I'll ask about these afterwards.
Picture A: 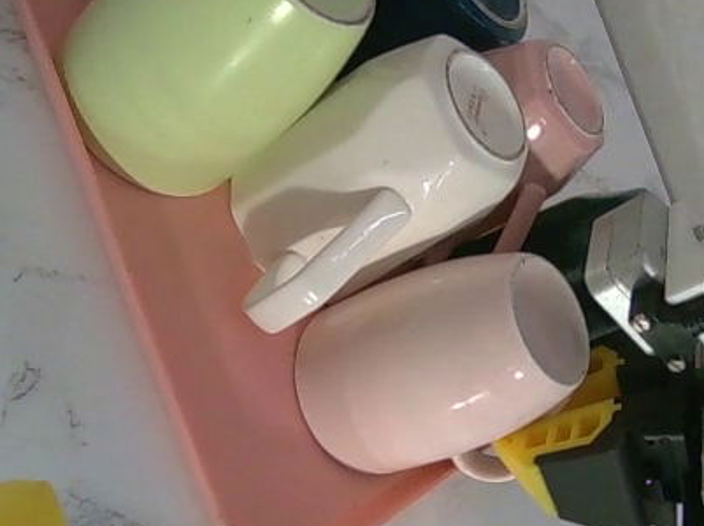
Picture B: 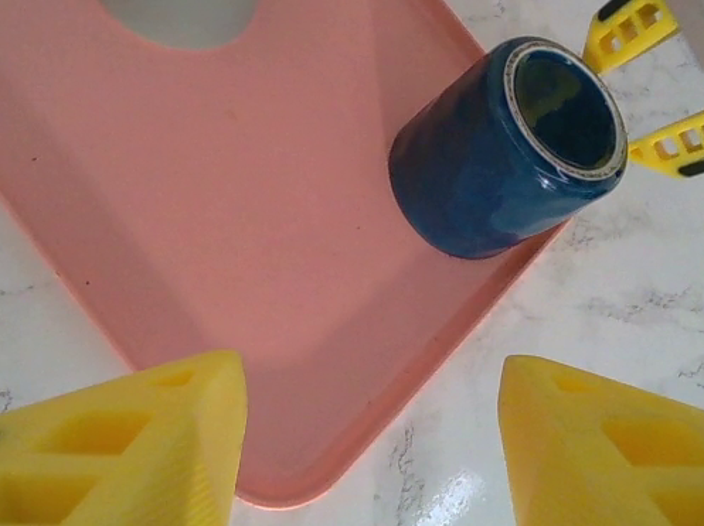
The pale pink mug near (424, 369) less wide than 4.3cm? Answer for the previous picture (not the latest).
no
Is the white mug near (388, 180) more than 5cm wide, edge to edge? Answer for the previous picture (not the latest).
yes
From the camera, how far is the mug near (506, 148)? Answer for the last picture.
~22.8cm
